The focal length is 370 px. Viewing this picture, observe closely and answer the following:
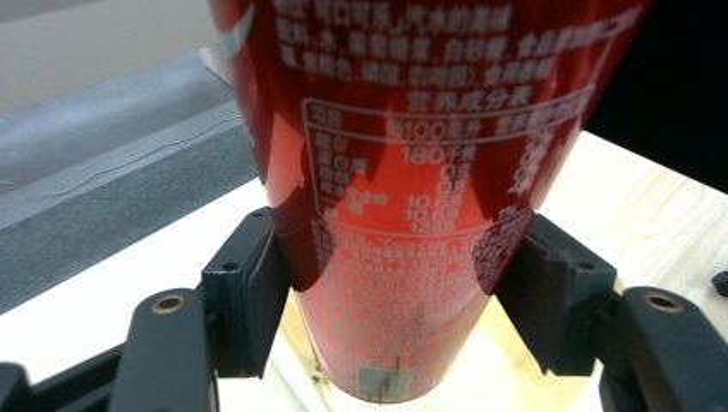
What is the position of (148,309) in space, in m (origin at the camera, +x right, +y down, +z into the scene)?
(-0.037, 0.018, 0.063)

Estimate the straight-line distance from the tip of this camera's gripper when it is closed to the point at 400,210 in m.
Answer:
0.06

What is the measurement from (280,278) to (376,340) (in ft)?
0.09

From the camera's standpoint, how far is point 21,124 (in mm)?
1675

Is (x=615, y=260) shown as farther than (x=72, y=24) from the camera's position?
No

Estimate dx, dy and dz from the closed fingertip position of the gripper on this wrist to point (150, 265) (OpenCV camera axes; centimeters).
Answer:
(-22.2, 5.3, 25.5)

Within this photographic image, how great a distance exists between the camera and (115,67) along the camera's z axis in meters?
1.31

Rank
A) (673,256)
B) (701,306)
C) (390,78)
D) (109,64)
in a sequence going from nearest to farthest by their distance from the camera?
(390,78) → (701,306) → (673,256) → (109,64)

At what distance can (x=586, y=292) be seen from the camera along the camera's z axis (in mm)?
70

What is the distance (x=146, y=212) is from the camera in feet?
4.23

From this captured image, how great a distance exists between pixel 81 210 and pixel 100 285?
1209 millimetres

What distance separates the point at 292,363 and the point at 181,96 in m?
1.84

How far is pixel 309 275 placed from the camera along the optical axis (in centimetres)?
7.6

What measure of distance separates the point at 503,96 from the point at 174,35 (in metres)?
1.65

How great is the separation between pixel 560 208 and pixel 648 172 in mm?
135

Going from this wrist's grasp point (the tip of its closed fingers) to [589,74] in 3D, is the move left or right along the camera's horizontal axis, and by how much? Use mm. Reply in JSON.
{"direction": "right", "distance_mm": 18}

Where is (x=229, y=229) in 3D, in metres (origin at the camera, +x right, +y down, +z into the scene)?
(-0.142, 0.025, 0.397)

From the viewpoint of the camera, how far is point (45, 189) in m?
1.38

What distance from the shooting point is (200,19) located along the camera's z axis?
142.2cm

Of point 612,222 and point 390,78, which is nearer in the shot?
point 390,78

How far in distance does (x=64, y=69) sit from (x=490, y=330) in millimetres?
1508

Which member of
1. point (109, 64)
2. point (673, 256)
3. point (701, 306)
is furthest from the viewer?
point (109, 64)

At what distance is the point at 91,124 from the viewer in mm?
1664

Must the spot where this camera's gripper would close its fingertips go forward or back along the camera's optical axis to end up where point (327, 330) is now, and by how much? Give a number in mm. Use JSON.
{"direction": "back", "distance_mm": 25}

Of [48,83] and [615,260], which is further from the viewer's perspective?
[48,83]

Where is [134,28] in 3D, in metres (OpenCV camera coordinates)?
(-0.791, -0.617, 1.282)

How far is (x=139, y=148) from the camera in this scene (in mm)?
1535
